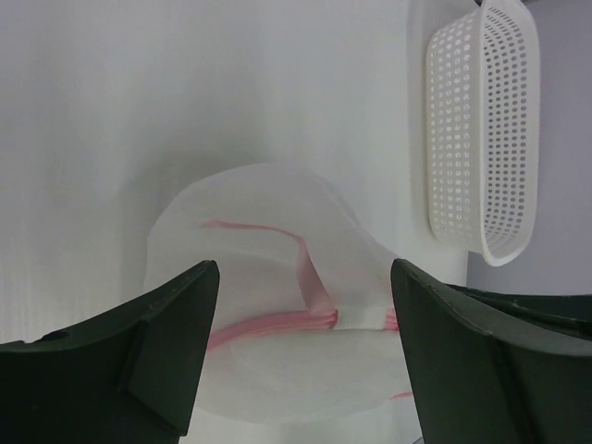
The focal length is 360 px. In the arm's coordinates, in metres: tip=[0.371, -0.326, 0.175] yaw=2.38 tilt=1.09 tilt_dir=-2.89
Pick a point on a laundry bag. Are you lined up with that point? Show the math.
Laundry bag: at (305, 347)
Where the gripper would land if lowered vertically: (155, 247)
Gap right in the image ≈ 0.009 m
Gap up in the image ≈ -0.037 m
Image right, in the arm's axes = (cos(yaw), sin(yaw)) = (cos(2.38), sin(2.38)) = (-0.724, 0.690)
Image up, in the arm's axes = (-sin(yaw), cos(yaw)) = (-0.690, -0.724)
Move = gap right · image right + gap up · image up = 0.009 · (-0.724, 0.690) + (-0.037) · (-0.690, -0.724) = (0.019, 0.033) m
New position = tip + move = (0.371, -0.326) + (0.019, 0.033) = (0.390, -0.293) m
Length of the move = √(0.019² + 0.033²) = 0.038 m
Lined up (within 0.02 m)? 0.038 ≥ 0.02, so no
